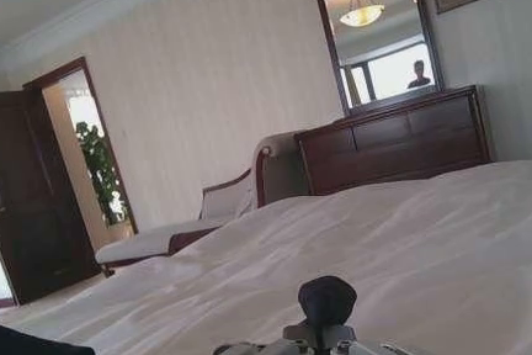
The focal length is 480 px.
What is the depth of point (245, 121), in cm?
384.1
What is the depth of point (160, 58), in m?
4.03
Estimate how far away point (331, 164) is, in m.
3.12
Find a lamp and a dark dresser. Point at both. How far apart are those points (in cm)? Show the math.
Lamp: at (362, 15), depth ≈ 321.5 cm
Dark dresser: at (430, 136), depth ≈ 280.2 cm
Gap across the image ≈ 94.7 cm
Depth gap = 321.5 - 280.2 = 41.3 cm
Straight-line distance = √(gap across the image² + depth gap²) = √(94.7² + 41.3²) = 103.3 cm
